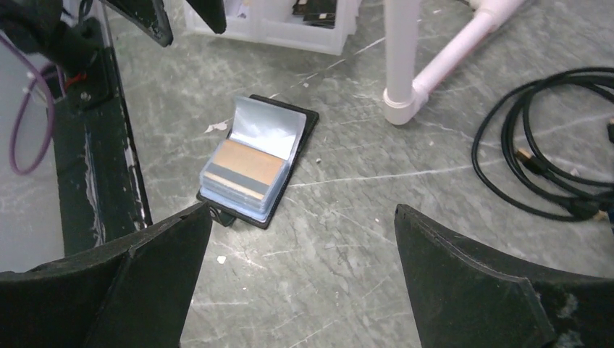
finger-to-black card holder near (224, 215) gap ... 248 millimetres
